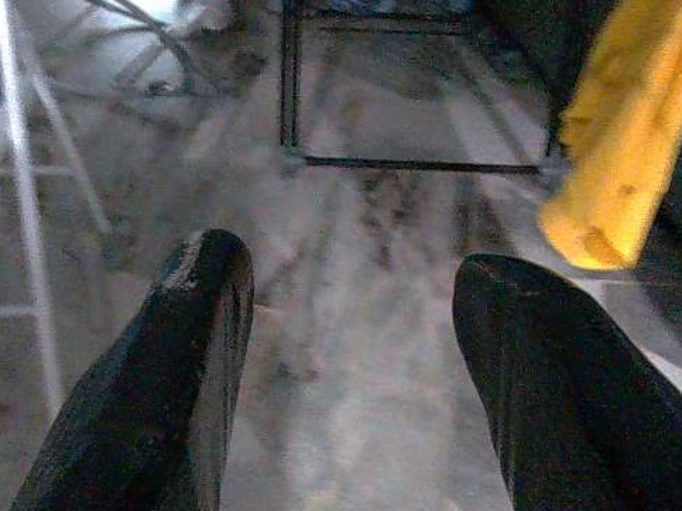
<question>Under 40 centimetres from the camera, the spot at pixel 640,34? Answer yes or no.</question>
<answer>no</answer>
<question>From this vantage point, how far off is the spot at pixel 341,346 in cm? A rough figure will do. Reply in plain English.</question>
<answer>It's 88 centimetres away.</answer>
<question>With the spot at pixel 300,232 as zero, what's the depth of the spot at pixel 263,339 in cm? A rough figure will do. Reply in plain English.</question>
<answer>I'd say -16 centimetres.</answer>
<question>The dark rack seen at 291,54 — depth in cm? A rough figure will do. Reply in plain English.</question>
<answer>The dark rack seen at 291,54 sits about 103 centimetres away.</answer>
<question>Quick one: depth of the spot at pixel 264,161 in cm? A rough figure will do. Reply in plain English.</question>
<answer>Estimated at 116 centimetres.</answer>
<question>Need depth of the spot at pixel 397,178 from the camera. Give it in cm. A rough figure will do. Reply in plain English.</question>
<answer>Around 117 centimetres.</answer>
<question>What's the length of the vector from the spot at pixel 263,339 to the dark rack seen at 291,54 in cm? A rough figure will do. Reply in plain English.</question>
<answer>They're about 52 centimetres apart.</answer>
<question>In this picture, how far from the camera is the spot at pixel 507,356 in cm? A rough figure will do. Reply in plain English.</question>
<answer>8 centimetres.</answer>
